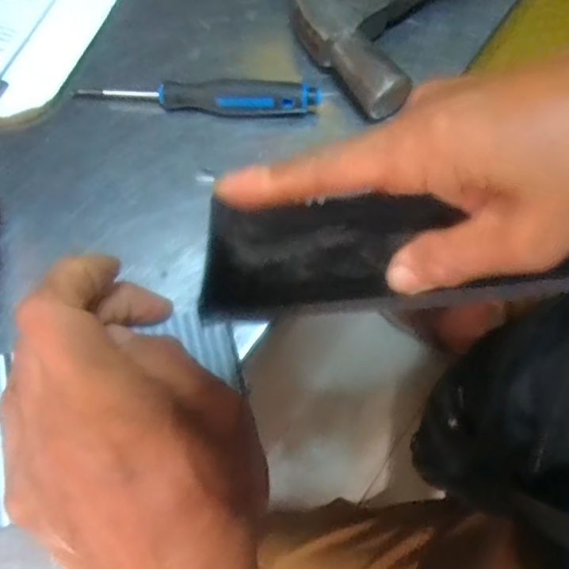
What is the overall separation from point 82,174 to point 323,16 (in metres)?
0.16

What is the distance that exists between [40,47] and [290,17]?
150 mm

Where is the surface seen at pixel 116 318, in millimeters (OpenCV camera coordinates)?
(-70, 14, 217)

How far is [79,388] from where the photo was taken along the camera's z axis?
0.17 metres

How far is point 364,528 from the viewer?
442mm

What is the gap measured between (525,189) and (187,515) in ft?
0.52

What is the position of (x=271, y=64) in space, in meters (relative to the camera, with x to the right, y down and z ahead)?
(-0.008, -0.131, 0.311)

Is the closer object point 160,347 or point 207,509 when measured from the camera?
point 207,509

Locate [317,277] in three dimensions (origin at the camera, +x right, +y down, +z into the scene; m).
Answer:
(0.015, -0.003, 0.232)

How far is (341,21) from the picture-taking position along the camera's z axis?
28.6 centimetres

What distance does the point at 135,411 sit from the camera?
0.17 metres

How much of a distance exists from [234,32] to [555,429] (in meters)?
0.32

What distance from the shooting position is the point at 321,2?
0.29m

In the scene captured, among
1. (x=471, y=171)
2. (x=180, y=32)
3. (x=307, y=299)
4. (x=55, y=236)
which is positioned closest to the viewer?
(x=471, y=171)

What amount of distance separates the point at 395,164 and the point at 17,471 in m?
0.17

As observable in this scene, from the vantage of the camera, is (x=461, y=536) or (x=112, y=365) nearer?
(x=112, y=365)

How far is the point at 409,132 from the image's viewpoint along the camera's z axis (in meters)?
0.18

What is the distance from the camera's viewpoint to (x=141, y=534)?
181 mm

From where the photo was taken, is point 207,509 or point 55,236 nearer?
point 207,509

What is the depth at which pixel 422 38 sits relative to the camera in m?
0.31

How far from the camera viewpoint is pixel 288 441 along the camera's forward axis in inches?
37.19

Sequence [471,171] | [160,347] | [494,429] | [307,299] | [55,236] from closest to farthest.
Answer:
[471,171] < [160,347] < [307,299] < [55,236] < [494,429]

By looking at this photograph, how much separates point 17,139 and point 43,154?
1.7 cm
